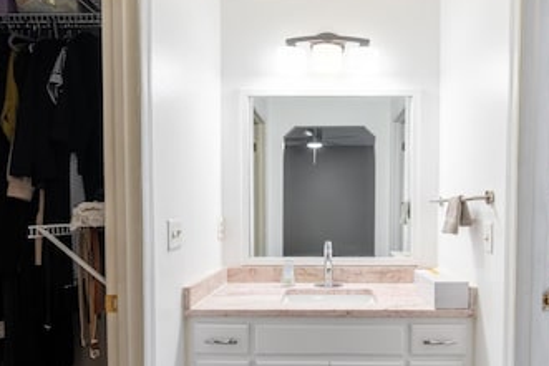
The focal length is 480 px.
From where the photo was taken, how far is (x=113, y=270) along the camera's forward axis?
156 cm

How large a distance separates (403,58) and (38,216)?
1948mm

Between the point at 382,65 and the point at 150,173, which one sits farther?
the point at 382,65

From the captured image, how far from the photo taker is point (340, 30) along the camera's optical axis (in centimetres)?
263

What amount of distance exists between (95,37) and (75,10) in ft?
0.71

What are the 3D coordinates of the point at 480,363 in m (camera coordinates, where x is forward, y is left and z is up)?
(1.76, -0.82, -0.72)

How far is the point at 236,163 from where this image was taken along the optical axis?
266 centimetres

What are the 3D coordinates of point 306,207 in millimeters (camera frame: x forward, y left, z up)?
(2626, -183, -143)

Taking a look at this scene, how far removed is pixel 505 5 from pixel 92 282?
1815 millimetres

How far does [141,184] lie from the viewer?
158cm

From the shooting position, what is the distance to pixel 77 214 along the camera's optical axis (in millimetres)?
1850

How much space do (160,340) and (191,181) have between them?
2.27 feet

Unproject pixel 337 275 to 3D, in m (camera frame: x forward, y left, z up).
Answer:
(2.54, -0.35, -0.51)

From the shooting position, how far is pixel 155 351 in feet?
5.33

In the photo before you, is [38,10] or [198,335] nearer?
[198,335]

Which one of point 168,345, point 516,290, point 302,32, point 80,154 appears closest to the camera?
point 516,290

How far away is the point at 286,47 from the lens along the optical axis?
2.65 metres

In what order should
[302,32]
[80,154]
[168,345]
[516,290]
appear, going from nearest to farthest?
[516,290]
[168,345]
[80,154]
[302,32]

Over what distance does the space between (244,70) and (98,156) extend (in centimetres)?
91

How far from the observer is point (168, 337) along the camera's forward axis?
5.88ft

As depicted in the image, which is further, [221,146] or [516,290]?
[221,146]

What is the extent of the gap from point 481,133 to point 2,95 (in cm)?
205

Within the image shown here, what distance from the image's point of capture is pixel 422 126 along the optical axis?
8.29 feet
